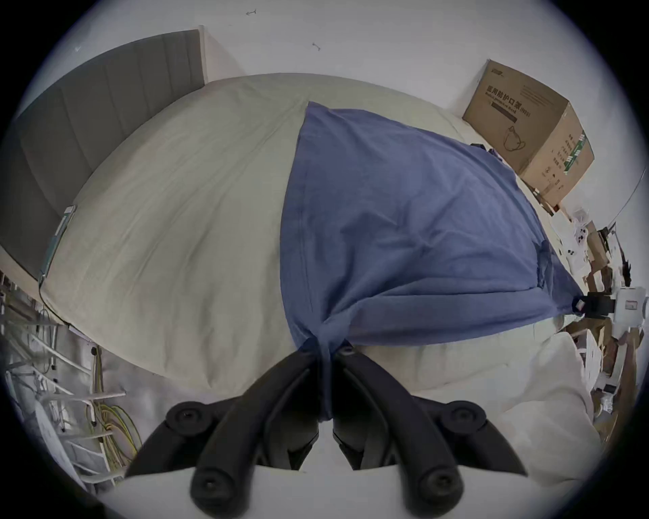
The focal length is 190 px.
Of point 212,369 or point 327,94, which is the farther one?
point 327,94

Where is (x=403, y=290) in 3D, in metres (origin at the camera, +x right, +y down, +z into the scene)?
(0.074, 0.028, 0.170)

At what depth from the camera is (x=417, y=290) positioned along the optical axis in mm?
173

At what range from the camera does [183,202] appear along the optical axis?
0.593ft

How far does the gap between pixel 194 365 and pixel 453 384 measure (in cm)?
23.8

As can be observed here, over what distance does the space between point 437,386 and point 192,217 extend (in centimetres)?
30.4

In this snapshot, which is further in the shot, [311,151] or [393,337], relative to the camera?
[311,151]

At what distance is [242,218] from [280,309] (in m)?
0.098

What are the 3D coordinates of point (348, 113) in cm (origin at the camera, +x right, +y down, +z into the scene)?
(5.3, -32.6, 34.2)

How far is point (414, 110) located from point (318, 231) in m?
0.657

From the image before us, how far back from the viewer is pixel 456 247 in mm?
202

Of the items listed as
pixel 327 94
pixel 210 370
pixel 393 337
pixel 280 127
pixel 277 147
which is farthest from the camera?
pixel 327 94

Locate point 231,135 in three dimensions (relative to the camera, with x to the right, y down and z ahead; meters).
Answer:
(-0.158, -0.212, 0.257)

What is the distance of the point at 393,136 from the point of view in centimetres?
30.2

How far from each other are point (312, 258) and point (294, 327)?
0.201 feet

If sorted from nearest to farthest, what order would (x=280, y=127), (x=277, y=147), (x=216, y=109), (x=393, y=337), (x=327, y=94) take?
1. (x=393, y=337)
2. (x=277, y=147)
3. (x=280, y=127)
4. (x=216, y=109)
5. (x=327, y=94)

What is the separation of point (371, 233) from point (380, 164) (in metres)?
0.131

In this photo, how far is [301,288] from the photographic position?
0.157m

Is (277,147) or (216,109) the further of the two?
(216,109)

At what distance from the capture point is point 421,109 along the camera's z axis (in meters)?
0.533

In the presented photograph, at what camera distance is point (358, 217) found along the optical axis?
198 millimetres

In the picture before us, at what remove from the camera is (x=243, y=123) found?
0.281m

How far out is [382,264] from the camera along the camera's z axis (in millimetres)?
177
